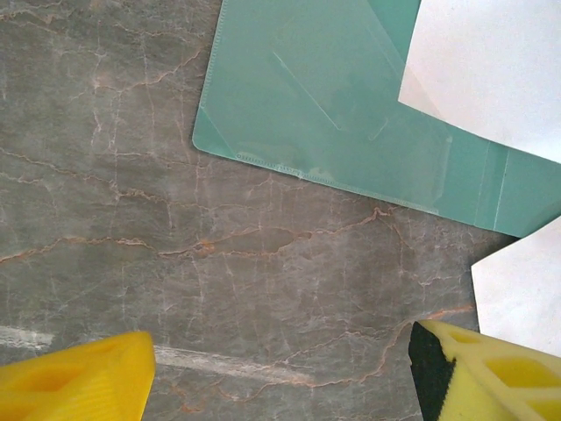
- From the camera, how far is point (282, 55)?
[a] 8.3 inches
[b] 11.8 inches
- a
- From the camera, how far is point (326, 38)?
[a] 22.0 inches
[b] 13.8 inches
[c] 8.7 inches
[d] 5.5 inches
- c
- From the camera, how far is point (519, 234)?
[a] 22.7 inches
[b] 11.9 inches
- b
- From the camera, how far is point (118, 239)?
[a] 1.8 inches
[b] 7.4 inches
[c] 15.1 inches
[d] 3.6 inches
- b
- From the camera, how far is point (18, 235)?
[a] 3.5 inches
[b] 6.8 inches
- b
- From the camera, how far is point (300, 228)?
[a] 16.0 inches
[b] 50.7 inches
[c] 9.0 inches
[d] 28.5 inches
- c
